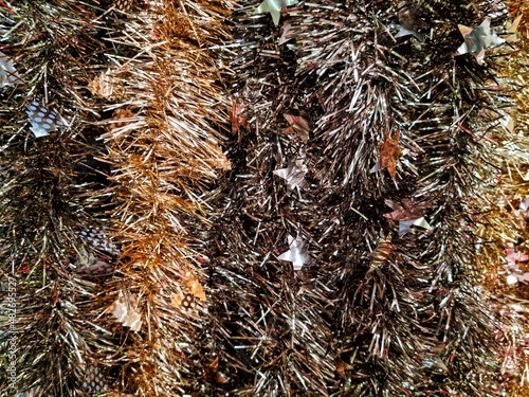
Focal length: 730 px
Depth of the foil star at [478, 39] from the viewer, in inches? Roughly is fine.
19
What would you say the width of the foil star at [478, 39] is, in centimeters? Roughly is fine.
3
